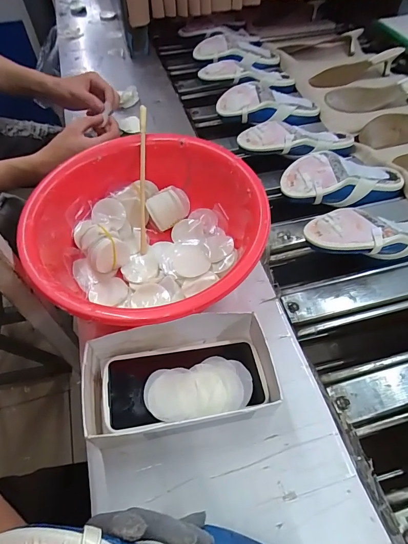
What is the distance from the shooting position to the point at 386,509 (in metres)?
0.331

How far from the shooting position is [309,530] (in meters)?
0.312

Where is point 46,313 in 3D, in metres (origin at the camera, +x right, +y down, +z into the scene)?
(-0.207, 0.055, 0.454)

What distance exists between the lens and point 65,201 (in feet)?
1.506

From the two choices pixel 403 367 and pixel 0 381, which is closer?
pixel 403 367

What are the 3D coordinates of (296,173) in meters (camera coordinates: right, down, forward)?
(0.151, -0.161, 0.567)

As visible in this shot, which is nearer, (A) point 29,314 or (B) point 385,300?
(A) point 29,314

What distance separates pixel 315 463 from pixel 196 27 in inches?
41.66

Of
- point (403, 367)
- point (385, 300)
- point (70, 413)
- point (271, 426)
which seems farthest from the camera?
point (70, 413)

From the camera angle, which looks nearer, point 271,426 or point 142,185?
point 271,426

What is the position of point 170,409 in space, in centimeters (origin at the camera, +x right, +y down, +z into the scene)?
(-3.3, 13.8, 34.5)

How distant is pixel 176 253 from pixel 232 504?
11.39 inches

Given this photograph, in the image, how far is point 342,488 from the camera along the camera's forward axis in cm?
32.8

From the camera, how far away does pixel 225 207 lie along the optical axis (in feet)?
1.584

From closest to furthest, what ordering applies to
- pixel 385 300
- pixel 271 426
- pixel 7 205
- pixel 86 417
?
pixel 86 417, pixel 271 426, pixel 385 300, pixel 7 205

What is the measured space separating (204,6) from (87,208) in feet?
2.260

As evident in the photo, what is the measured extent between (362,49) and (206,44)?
18.95 inches

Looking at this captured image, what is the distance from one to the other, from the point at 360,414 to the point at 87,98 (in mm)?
651

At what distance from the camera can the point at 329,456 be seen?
13.55 inches

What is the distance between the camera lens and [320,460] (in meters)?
0.343

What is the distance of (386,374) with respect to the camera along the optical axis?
42.7cm

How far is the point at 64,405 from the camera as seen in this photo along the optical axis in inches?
46.63

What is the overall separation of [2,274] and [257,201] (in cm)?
29.6
